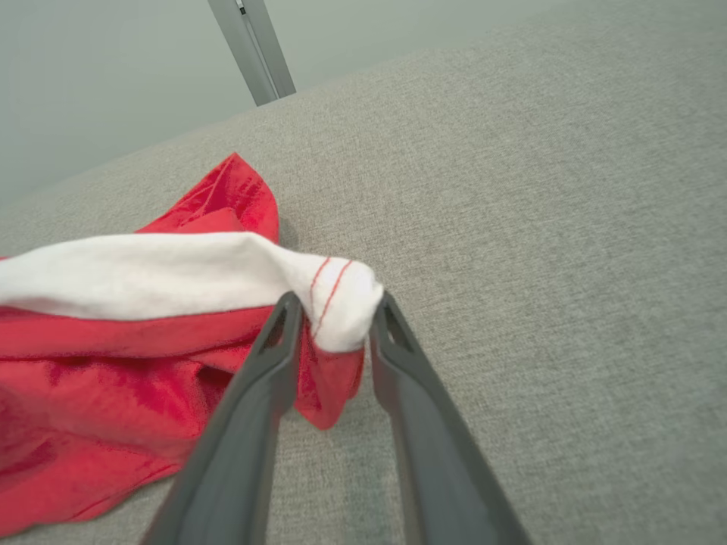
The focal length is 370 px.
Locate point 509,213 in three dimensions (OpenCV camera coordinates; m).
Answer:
(0.065, -0.027, 0.176)

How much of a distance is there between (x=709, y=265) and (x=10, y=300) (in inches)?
9.36

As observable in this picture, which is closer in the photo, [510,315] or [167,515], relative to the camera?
[167,515]

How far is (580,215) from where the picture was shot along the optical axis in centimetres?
16.7

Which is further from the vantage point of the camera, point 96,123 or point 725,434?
point 96,123

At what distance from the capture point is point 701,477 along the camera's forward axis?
0.350ft

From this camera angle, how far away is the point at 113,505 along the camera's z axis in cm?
12.7

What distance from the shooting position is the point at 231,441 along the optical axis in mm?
59

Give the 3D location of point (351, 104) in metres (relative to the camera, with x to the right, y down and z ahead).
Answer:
(-0.009, -0.128, 0.286)

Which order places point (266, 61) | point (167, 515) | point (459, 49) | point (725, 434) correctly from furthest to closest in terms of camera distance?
point (266, 61), point (459, 49), point (725, 434), point (167, 515)

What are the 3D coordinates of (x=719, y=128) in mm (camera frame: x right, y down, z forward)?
(165, -67, 184)

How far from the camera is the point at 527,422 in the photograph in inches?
4.84

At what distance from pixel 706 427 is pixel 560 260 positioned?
68mm

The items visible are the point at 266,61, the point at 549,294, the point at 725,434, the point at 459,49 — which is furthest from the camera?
the point at 266,61

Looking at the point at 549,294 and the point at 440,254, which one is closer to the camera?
the point at 549,294

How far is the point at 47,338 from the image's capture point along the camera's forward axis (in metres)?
0.107

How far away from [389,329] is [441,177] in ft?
0.436

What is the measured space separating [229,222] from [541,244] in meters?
0.127

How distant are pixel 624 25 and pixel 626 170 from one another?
17.9cm

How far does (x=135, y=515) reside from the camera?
0.413 feet

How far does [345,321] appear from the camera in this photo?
0.088m

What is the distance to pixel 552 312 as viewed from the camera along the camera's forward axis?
14.3 cm

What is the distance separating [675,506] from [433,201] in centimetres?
14.0
